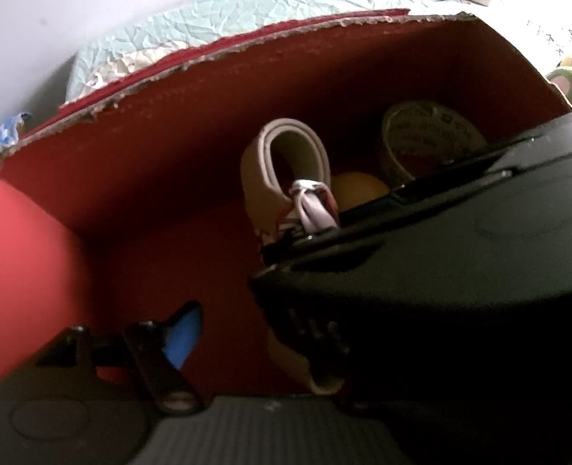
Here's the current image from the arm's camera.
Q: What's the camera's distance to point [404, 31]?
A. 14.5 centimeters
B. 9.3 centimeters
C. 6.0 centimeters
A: A. 14.5 centimeters
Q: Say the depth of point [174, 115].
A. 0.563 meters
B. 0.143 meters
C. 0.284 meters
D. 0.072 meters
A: B. 0.143 meters
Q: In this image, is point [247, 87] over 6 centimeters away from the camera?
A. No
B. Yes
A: B. Yes
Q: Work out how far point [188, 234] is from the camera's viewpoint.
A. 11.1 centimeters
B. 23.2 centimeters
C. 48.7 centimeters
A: B. 23.2 centimeters
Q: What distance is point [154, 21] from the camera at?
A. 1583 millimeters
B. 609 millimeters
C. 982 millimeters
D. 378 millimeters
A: D. 378 millimeters
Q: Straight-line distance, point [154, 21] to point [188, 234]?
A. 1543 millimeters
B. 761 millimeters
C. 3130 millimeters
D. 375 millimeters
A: D. 375 millimeters
